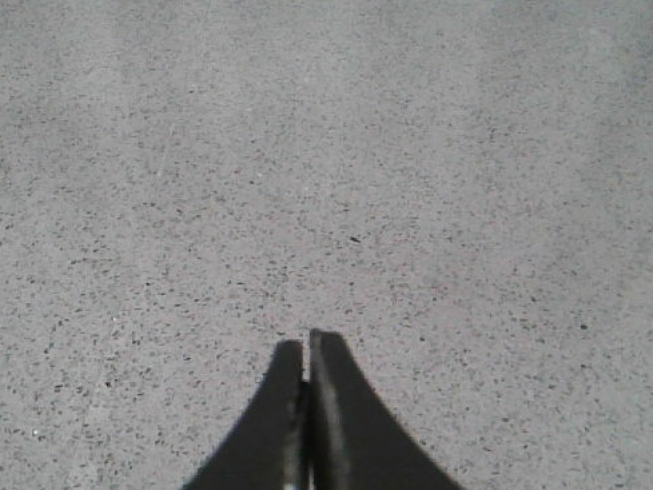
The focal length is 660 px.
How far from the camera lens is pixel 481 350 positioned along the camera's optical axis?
12.90 inches

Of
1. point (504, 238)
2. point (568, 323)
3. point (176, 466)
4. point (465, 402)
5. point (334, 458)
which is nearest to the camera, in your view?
point (334, 458)

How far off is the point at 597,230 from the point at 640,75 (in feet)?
0.64

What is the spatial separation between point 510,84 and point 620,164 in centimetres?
10.8

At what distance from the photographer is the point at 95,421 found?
290mm

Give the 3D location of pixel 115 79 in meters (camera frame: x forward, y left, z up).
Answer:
(0.481, 0.158, 0.124)

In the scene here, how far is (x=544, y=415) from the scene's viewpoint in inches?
12.02

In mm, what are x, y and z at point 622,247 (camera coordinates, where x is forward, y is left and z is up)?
(383, -168, -1)

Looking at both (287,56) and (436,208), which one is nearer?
(436,208)

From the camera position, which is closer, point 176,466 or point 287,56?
point 176,466

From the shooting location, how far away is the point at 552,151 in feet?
1.46

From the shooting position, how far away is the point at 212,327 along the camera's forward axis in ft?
1.08

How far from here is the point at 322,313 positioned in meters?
0.34

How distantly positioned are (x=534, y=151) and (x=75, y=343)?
308 mm

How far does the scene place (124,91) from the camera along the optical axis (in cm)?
47.2

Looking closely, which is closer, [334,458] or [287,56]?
[334,458]

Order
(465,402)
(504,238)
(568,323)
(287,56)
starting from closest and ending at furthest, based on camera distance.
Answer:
(465,402)
(568,323)
(504,238)
(287,56)

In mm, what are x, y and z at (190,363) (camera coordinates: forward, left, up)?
(313, 65, -56)

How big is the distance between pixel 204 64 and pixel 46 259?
0.22m

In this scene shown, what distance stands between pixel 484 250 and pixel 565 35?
281mm

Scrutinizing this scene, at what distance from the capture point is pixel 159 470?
0.28 metres

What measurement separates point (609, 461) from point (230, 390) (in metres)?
0.17

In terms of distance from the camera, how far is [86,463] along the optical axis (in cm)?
27.7
